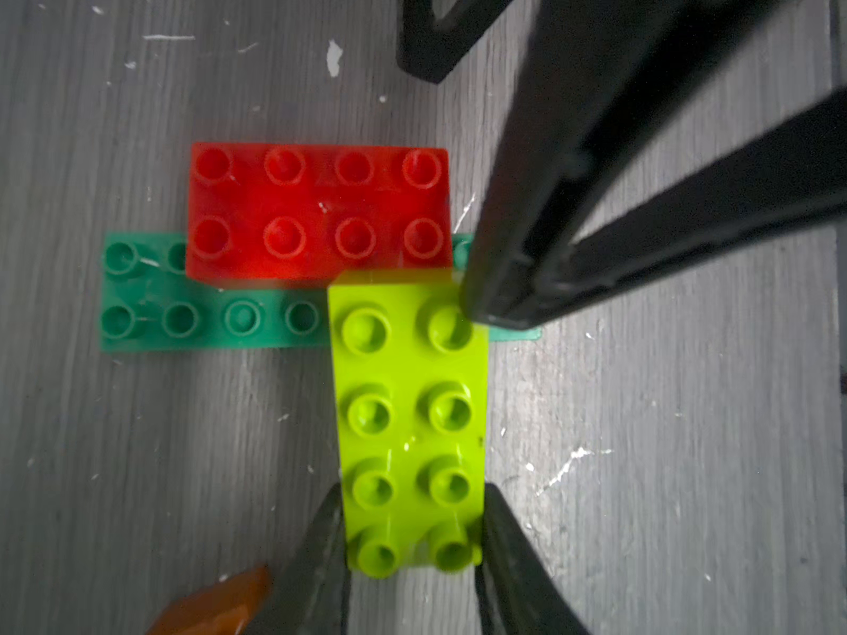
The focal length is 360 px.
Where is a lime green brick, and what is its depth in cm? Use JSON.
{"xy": [407, 345], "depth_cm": 7.1}
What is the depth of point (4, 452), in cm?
10.8
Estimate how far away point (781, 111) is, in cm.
14.9
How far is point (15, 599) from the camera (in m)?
0.105
